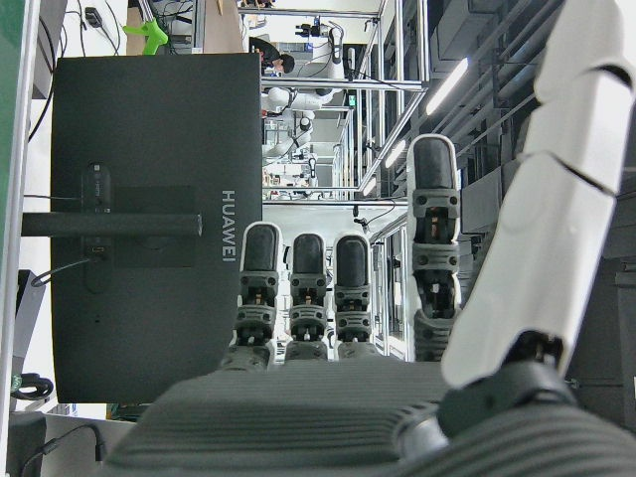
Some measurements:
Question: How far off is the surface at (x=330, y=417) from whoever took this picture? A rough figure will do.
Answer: 9 centimetres

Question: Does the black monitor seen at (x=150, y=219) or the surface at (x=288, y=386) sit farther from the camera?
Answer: the black monitor seen at (x=150, y=219)

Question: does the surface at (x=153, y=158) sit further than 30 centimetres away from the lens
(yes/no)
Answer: yes

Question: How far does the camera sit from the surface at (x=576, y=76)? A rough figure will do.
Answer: 9 centimetres

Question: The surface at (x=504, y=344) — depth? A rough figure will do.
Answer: 8 centimetres

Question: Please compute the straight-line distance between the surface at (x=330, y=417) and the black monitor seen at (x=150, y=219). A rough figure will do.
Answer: 57 centimetres

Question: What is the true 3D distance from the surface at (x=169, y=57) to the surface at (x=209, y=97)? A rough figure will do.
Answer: 9 centimetres

